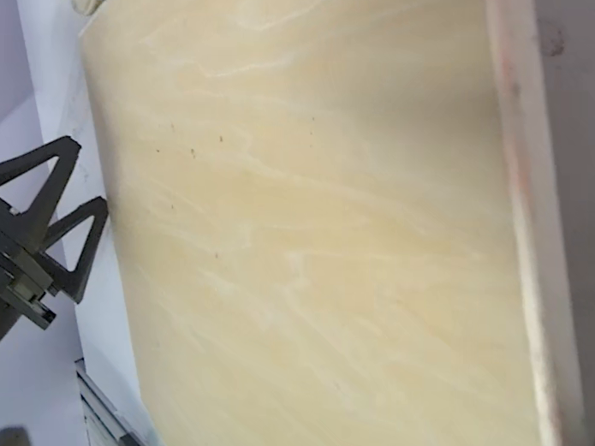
Prompt: Distance between the surface at (152, 48) and the surface at (298, 392) please
Give it in cm. Reply in plain English.
Response: The surface at (152, 48) and the surface at (298, 392) sit about 18.0 centimetres from each other.

Prompt: Less than 20 centimetres between the lens and the surface at (584, 376)? (Y/N)
Response: Y

Prompt: quick check: the surface at (469, 189) or the surface at (192, 234) closer to cam? Reply in plain English.
Response: In the depth comparison of the surface at (469, 189) and the surface at (192, 234), the closer one is the surface at (469, 189).

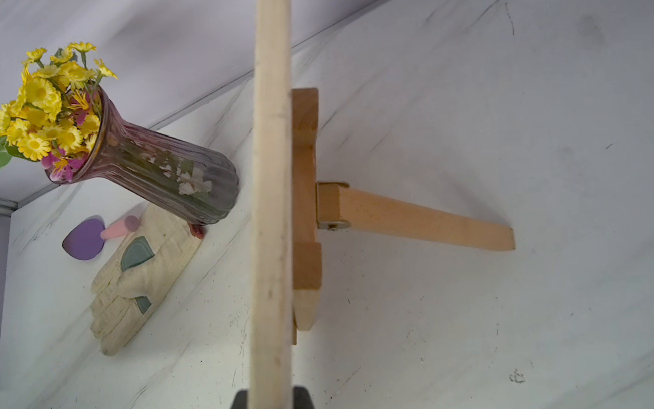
Prompt: Distance between the surface at (615, 178) and the surface at (260, 388) please
Give it in cm. Reply in plain English.
Response: The surface at (615, 178) and the surface at (260, 388) sit about 37.2 centimetres from each other.

Prompt: Less than 120 centimetres between the lens and the surface at (235, 117)? (Y/N)
Response: Y

Prompt: quick check: the surface at (584, 149) or the surface at (260, 388) closer to cam? Reply in plain English.
Response: In the depth comparison of the surface at (584, 149) and the surface at (260, 388), the closer one is the surface at (260, 388).

